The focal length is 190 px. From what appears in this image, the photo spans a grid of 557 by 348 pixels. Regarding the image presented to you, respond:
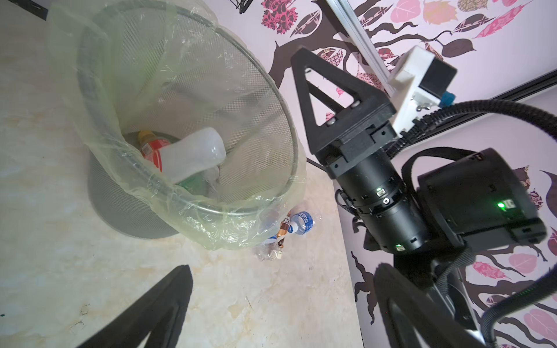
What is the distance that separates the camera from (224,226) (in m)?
0.176

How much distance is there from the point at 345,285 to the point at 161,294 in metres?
0.846

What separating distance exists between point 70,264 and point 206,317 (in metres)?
0.241

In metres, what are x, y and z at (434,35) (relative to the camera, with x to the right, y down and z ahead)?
(0.389, -0.310, 0.496)

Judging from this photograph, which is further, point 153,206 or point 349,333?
point 349,333

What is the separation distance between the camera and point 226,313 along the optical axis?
0.418 metres

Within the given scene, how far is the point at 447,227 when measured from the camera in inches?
6.65

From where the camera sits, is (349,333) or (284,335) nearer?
(284,335)

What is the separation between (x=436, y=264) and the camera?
18.3 cm

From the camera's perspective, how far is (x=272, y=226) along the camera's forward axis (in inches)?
8.34

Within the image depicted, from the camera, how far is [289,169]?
29.8 centimetres

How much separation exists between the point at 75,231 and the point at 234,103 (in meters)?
0.317

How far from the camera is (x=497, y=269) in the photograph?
0.585 metres

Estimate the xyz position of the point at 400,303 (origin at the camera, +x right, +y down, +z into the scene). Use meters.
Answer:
(0.047, 0.051, 0.077)

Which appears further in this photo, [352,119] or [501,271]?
[501,271]

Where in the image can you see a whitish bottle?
(193, 157)

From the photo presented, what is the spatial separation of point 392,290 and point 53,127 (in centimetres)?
51.0

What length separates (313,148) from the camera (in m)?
0.155
